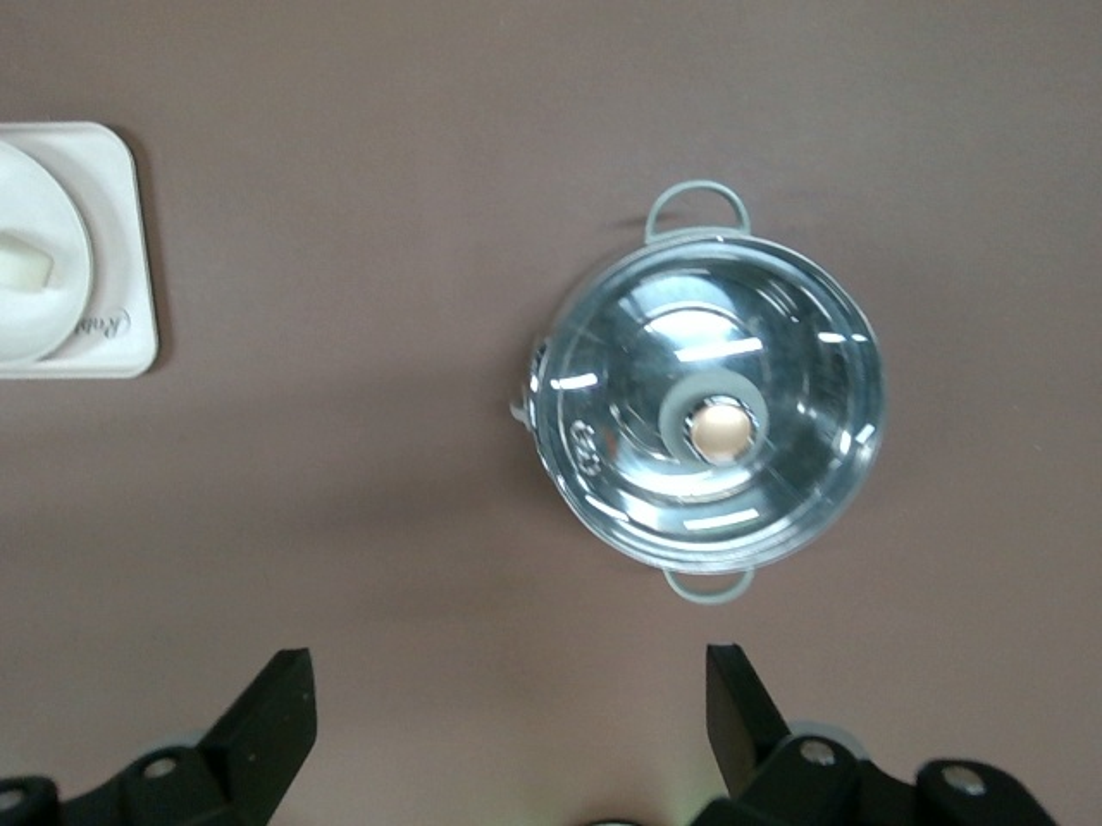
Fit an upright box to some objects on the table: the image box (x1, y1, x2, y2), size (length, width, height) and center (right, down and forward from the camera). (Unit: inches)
1. pot with glass lid: [517, 181, 885, 602]; [12.4, 9.4, 7.1]; [5.1, 0.5, 20.0] in

